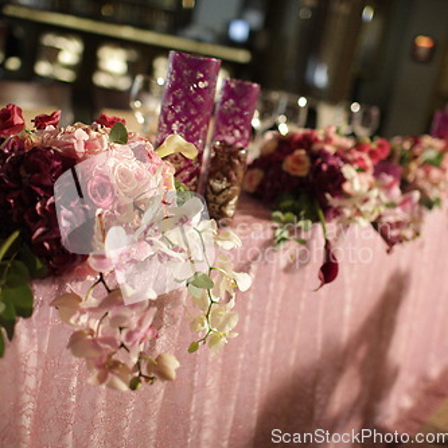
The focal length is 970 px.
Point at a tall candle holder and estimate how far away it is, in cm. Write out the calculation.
Location: (229, 148)
Edges: (217, 219), (241, 81)
Apparent span = √((241 - 217)² + (219 - 81)²) = 140 px
Real span ≈ 25.4 cm
Depth = focal length × real span / apparent span = 970 × 25.4 / 140 = 176.0 cm
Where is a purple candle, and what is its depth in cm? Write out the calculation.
Location: (189, 106)
Edges: (183, 182), (191, 54)
Apparent span = √((191 - 183)² + (182 - 54)²) = 128 px
Real span ≈ 23.1 cm
Depth = focal length × real span / apparent span = 970 × 23.1 / 128 = 175.1 cm
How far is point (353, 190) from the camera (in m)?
1.890
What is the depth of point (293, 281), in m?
1.949
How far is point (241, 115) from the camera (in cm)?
187.3
